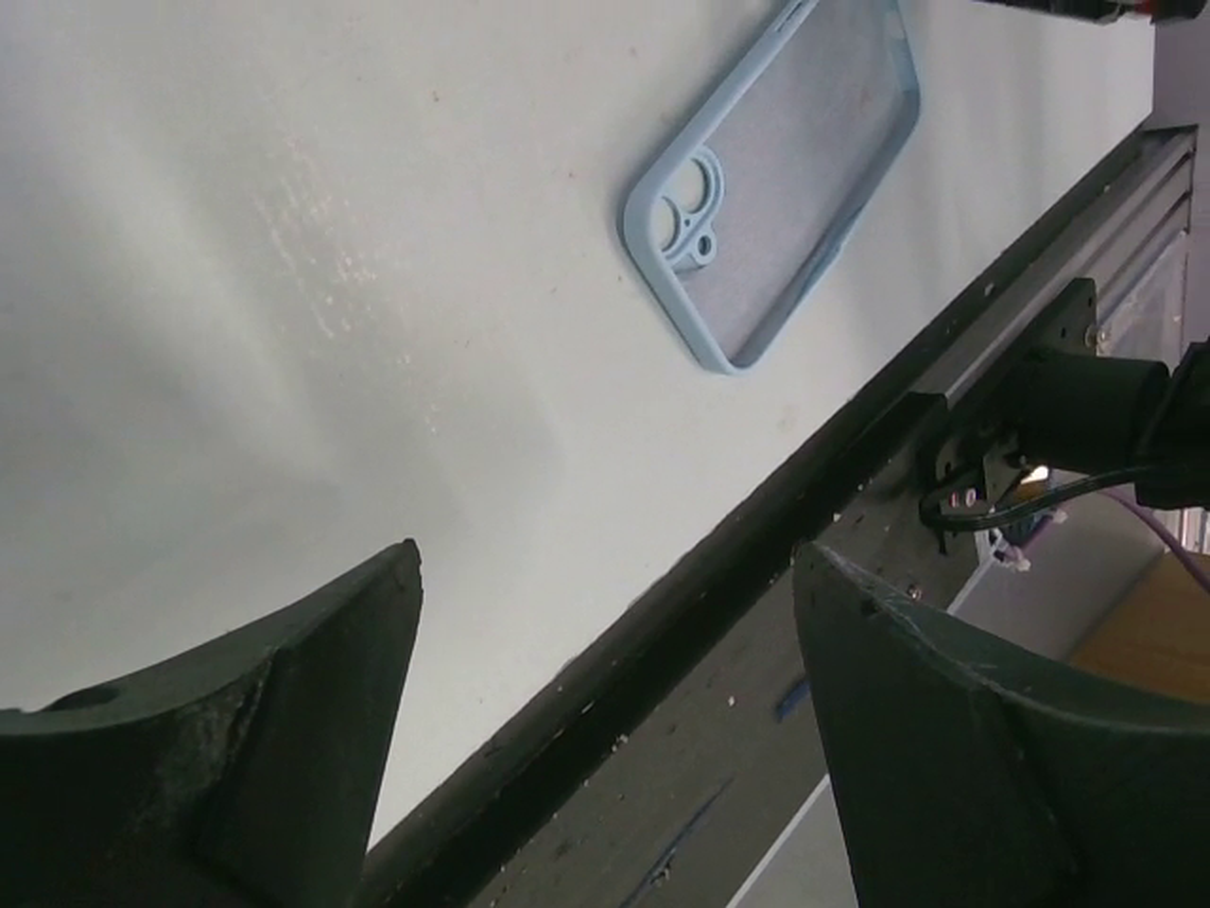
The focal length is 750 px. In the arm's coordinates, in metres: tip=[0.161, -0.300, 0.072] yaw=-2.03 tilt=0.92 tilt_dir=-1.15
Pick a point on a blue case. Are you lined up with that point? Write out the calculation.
Blue case: at (745, 209)
Spot straight below the gripper: (447, 477)
Gap right in the image: about 0.113 m
Gap up in the image: about 0.072 m
Image right, in the arm's axes = (cos(yaw), sin(yaw)) = (cos(-2.03), sin(-2.03)) = (-0.443, -0.896)
Image up, in the arm's axes = (-sin(yaw), cos(yaw)) = (0.896, -0.443)
Move = gap right * image right + gap up * image up = 0.113 * (-0.443, -0.896) + 0.072 * (0.896, -0.443) = (0.014, -0.133) m
Goal = tip + move = (0.161, -0.300) + (0.014, -0.133) = (0.175, -0.433) m
Distance to move = sqrt(0.014^2 + (-0.133)^2) = 0.134 m
Lined up (within 0.02 m)? 0.134 >= 0.02, so no
